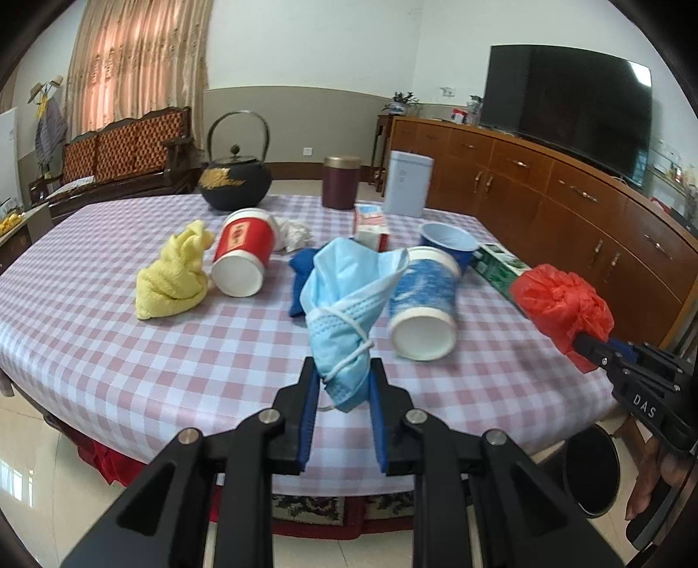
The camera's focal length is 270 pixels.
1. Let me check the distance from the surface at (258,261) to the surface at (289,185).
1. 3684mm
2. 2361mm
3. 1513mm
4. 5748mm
2.
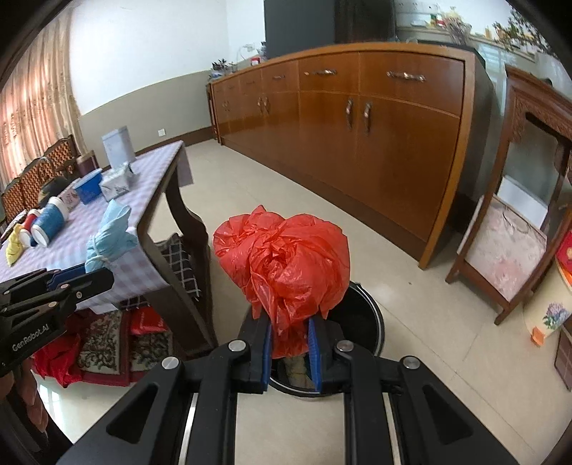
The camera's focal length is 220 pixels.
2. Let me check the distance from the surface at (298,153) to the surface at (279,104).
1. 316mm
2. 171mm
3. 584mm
1.
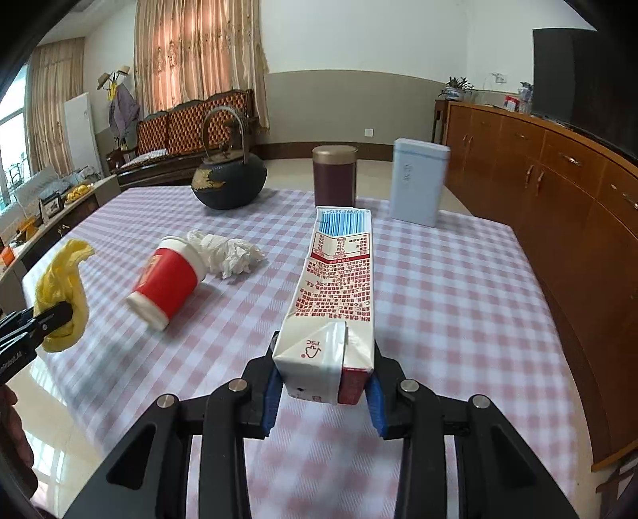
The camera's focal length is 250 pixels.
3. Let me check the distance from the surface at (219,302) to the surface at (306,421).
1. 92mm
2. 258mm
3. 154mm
3.
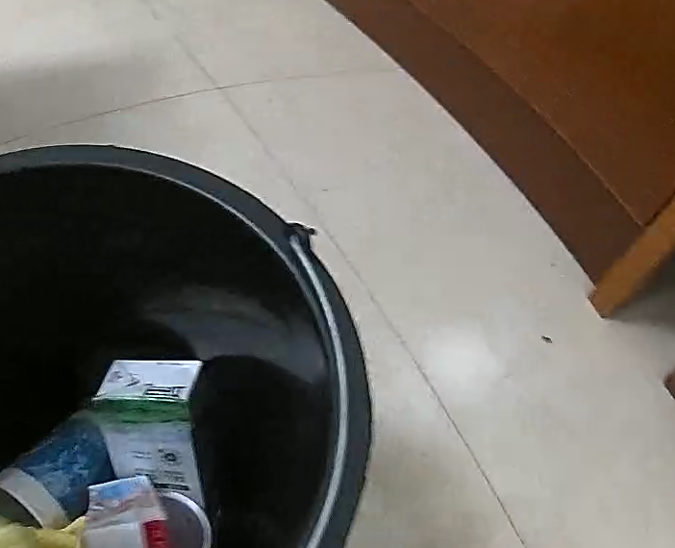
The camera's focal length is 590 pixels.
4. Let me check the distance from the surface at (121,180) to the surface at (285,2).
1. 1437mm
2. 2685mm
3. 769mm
3.
